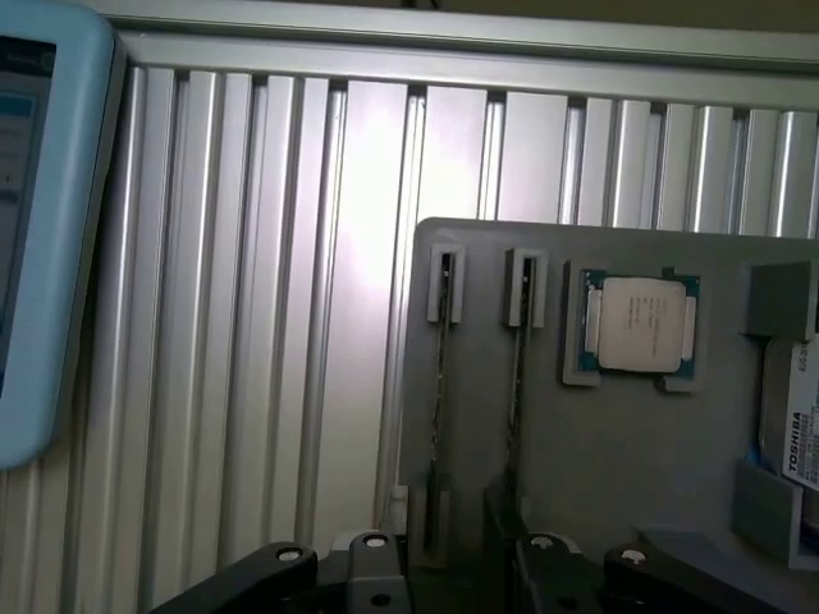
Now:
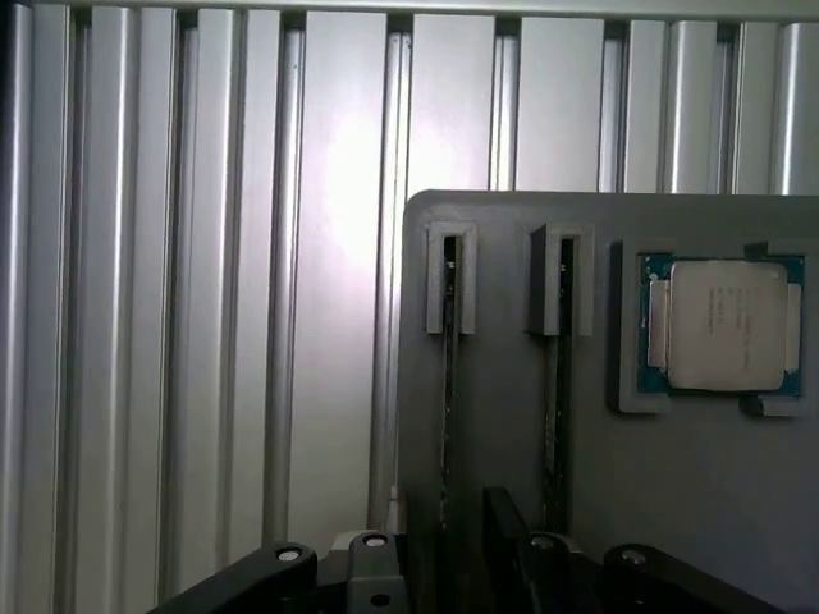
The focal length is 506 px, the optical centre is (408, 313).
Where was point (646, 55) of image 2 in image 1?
[598, 122]
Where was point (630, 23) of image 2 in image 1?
[587, 99]
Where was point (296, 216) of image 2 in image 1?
[334, 232]
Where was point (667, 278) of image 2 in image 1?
[601, 288]
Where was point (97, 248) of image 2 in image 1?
[186, 250]
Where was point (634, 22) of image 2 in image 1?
[590, 99]
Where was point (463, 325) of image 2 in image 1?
[453, 316]
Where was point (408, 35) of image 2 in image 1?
[423, 99]
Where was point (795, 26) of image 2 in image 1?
[707, 108]
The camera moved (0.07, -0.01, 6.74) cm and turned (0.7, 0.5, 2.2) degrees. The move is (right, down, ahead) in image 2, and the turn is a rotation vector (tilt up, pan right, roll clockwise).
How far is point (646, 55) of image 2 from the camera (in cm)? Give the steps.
In image 1: (598, 122)
Lens distortion: small
Without the rotation = (598, 122) rotated by (-0.7, -0.5, -2.2) degrees = (585, 123)
Disparity in y = 123 − 55 = 68 px
Pixels from centre = 123 − 313 = -190 px
Depth = (focal length × move down − pixels from centre × move ahead) / disparity = (506 × (-0.01) − (-190) × 6.74) / 68 = (-5.06 − (-1280.6)) / 68 = 1275.54 / 68 = 18.8 cm
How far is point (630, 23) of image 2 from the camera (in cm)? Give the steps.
In image 1: (587, 99)
Lens distortion: small
Without the rotation = (587, 99) rotated by (-0.7, -0.5, -2.2) degrees = (573, 100)
Disparity in y = 100 − 23 = 77 px
Pixels from centre = 100 − 313 = -213 px
Depth = (focal length × move down − pixels from centre × move ahead) / disparity = (506 × (-0.01) − (-213) × 6.74) / 77 = (-5.06 − (-1435.62)) / 77 = 1430.56 / 77 = 18.6 cm
